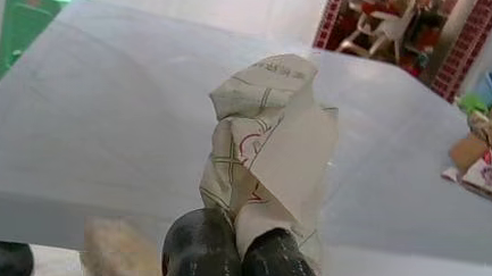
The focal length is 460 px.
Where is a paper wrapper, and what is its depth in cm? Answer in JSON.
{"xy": [275, 135], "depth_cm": 10.2}
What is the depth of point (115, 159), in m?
0.407
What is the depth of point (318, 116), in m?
0.111
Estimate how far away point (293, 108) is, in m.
0.106
